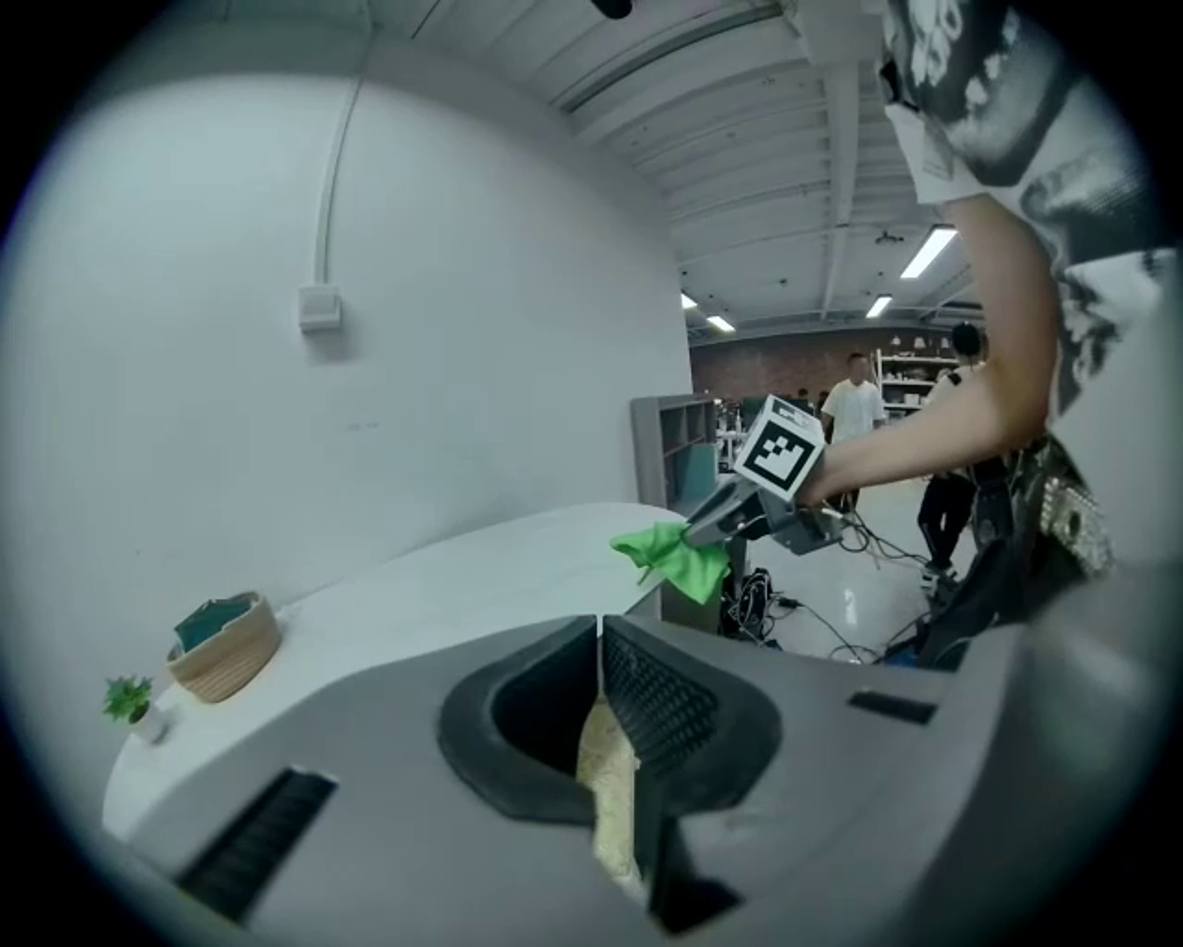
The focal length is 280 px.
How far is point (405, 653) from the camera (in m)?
0.302
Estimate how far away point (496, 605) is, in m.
0.401
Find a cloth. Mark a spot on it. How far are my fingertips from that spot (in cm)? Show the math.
Where the fingertips would meet: at (612, 602), depth ≈ 11.0 cm
Cloth: at (675, 557), depth ≈ 34.1 cm
Forward = object depth − fingertip depth = 34.1 − 11.0 = 23.1 cm
Right of the fingertips ≈ 9.8 cm
Down from the fingertips ≈ 5.4 cm
Total distance = √(forward² + right² + down²) = √(23.1² + 9.8² + 5.4²) = 25.7 cm
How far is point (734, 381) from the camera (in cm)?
478.7
